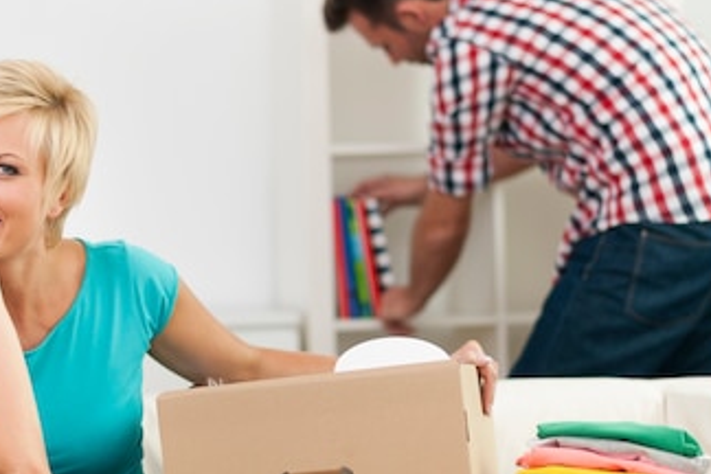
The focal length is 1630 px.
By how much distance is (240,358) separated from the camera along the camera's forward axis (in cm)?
202

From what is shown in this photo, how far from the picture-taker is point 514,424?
2190 mm

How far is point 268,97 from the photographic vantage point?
3.60 meters

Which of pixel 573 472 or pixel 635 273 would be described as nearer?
pixel 573 472

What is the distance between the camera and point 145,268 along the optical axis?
1.96 metres

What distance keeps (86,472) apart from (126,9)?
185 centimetres

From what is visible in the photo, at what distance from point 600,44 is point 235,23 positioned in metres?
1.02

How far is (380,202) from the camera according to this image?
3494 millimetres

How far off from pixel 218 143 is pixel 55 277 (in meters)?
1.67

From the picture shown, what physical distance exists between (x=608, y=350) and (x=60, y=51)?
1.39m

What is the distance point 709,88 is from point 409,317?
0.79m

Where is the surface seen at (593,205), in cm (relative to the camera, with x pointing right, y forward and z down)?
(42, 291, -6)

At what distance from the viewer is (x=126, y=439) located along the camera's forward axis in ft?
6.14

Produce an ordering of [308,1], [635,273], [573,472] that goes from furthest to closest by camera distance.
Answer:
[308,1] > [635,273] > [573,472]

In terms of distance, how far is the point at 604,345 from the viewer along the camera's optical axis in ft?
9.21

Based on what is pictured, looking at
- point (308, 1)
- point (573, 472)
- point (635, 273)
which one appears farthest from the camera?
point (308, 1)

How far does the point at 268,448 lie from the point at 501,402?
617 millimetres

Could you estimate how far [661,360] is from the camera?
283 cm

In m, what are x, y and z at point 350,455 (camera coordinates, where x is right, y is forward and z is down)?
(-0.01, 1.65, 0.22)

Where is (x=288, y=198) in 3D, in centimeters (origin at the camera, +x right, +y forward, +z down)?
(-14, 346, -8)

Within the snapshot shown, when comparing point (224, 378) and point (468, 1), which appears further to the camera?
point (468, 1)

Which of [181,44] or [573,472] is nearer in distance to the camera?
[573,472]

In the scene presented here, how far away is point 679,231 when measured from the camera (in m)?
2.79
